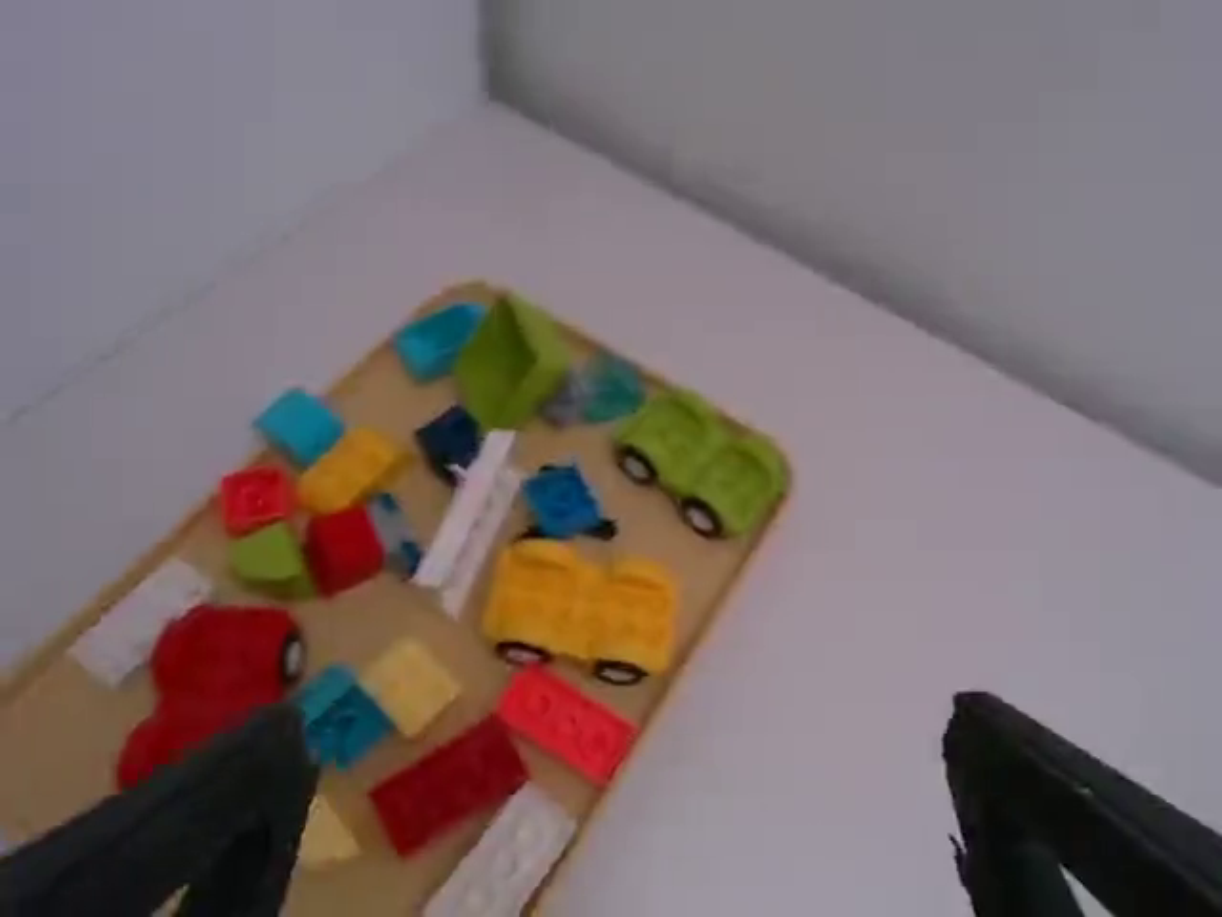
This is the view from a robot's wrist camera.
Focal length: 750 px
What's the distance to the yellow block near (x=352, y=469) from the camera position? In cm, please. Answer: 41.2
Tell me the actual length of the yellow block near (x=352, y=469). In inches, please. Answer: 2.3
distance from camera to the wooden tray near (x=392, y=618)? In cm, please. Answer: 39.0
